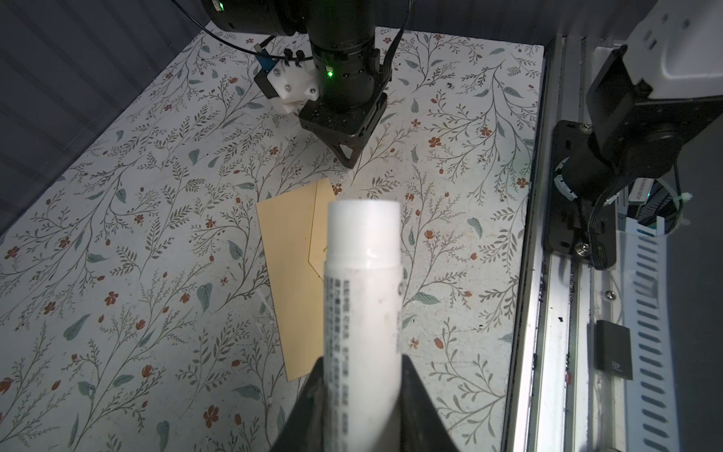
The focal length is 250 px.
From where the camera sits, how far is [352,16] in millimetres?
186

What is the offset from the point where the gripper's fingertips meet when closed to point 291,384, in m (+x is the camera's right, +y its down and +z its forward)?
(-0.072, 0.104, 0.171)

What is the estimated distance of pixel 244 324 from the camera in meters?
0.295

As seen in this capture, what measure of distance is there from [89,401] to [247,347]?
17.5 centimetres

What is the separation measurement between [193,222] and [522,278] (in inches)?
17.06

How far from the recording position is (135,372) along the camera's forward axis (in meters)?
0.283

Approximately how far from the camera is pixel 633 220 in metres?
0.305

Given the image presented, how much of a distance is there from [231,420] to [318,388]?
10.39 inches

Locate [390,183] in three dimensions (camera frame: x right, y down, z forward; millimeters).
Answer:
(41, -56, 358)

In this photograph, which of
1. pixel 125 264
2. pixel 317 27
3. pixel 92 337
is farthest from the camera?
pixel 125 264

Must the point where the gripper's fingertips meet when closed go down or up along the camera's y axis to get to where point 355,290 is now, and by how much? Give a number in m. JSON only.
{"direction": "up", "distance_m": 0.035}

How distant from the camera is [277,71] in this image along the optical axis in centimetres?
27.8

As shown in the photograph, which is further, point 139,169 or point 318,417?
point 139,169

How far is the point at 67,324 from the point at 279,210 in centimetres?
28.7

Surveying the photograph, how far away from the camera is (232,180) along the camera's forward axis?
15.17 inches

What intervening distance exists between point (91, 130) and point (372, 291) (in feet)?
2.193

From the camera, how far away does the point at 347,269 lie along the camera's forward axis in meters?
0.068

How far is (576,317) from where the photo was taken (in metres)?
0.268

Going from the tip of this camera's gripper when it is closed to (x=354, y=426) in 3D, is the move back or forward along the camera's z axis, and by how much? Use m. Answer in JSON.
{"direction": "back", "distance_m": 0.027}

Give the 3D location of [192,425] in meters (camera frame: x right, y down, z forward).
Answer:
(-0.172, 0.189, 0.257)

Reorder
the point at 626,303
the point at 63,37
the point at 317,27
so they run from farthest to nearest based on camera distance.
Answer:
the point at 63,37
the point at 626,303
the point at 317,27

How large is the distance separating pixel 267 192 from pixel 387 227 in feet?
1.100

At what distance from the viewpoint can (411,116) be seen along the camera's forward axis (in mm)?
407

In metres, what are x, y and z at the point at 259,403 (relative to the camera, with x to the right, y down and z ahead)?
(-0.105, 0.170, 0.260)

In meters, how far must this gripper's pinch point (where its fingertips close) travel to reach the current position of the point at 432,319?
0.206

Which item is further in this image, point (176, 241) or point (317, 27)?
point (176, 241)

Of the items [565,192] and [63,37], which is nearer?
[565,192]
